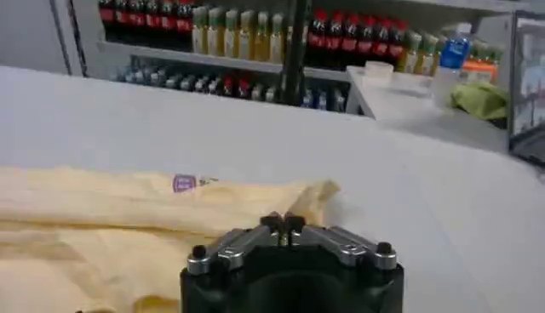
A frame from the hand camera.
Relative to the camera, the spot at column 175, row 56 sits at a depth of 1300 mm.
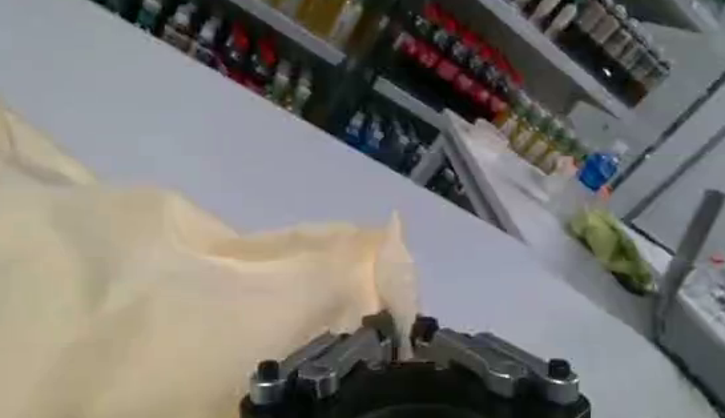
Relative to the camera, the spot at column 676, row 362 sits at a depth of 690 mm.
